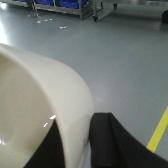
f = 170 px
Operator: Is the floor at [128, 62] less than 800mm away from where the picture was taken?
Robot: Nope
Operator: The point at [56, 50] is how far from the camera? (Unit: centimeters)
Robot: Roughly 229.3cm
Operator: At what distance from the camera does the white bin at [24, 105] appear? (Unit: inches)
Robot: Roughly 6.4in
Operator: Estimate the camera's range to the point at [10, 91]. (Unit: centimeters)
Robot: Roughly 16.2cm
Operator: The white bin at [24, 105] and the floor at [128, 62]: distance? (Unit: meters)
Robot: Roughly 1.845m
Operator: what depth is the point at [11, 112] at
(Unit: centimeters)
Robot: Roughly 16.4cm
